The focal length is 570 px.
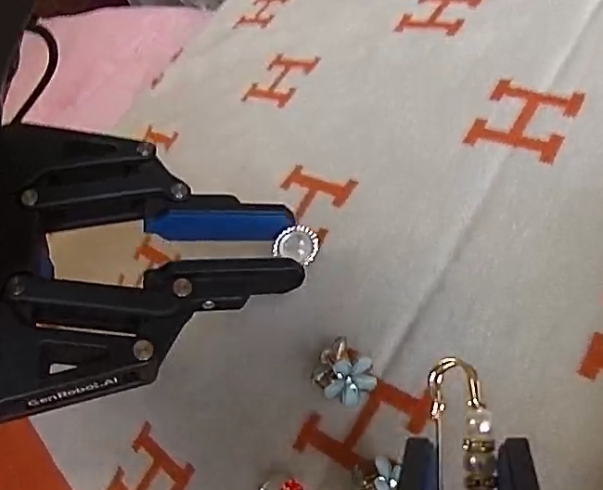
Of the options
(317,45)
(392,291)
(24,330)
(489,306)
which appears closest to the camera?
(24,330)

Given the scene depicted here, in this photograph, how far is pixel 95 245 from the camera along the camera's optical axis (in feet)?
1.225

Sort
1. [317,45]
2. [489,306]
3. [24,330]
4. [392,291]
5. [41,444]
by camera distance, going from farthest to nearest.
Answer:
[317,45] > [41,444] > [392,291] > [489,306] > [24,330]

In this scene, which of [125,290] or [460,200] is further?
[460,200]

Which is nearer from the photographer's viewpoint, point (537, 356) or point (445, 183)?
point (537, 356)

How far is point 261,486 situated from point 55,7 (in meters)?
3.349

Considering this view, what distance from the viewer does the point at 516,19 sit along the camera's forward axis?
27.5 cm

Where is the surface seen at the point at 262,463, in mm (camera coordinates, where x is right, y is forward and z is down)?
(-19, 214, 85)

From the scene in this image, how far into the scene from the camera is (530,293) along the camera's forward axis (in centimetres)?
18.9

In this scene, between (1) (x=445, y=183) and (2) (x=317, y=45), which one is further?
(2) (x=317, y=45)

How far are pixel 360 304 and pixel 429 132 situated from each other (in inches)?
3.58

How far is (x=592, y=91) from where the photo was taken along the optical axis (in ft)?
0.729

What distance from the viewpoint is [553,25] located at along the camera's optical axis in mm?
259

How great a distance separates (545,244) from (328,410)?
104 millimetres

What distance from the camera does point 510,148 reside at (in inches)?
9.00

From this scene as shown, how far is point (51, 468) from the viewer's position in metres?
0.290

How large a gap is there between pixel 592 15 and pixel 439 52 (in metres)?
0.084

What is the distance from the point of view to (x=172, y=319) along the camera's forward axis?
0.632 ft

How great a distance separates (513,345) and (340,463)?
76 millimetres

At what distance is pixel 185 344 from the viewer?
27.2 centimetres

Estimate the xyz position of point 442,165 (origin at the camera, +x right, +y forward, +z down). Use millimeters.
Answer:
(61, 244, -36)

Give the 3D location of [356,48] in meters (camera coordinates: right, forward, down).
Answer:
(0.028, 0.331, -0.119)

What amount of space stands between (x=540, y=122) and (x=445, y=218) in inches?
2.41
